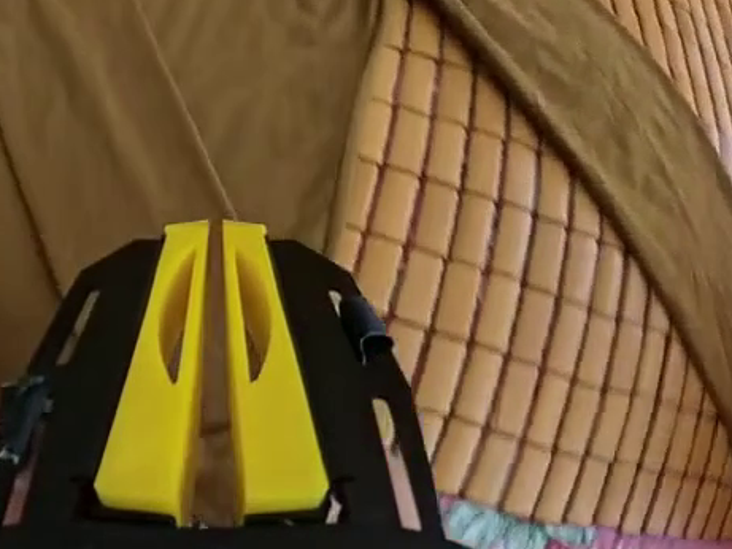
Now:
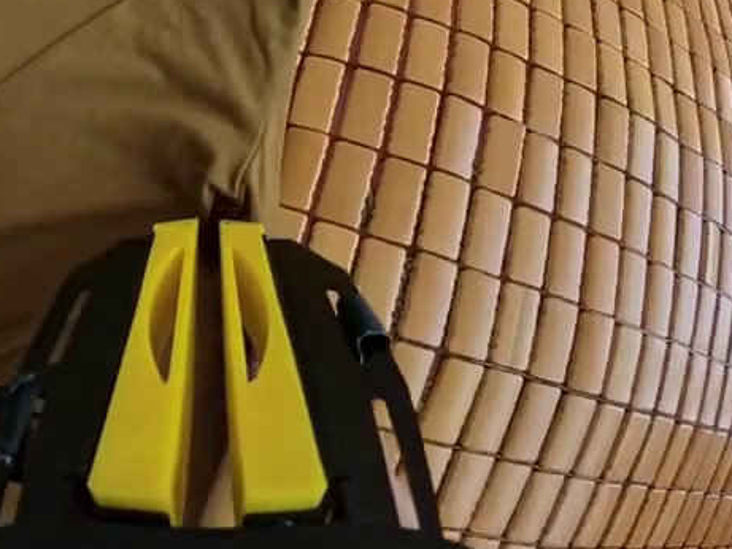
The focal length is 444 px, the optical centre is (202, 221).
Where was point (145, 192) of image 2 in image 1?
out of view
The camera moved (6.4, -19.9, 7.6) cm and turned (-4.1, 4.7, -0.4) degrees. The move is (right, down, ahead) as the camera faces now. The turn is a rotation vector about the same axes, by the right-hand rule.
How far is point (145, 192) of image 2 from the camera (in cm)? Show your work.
Match in image 1: out of view, so can't triangulate
Estimated depth ≈ 19.6 cm
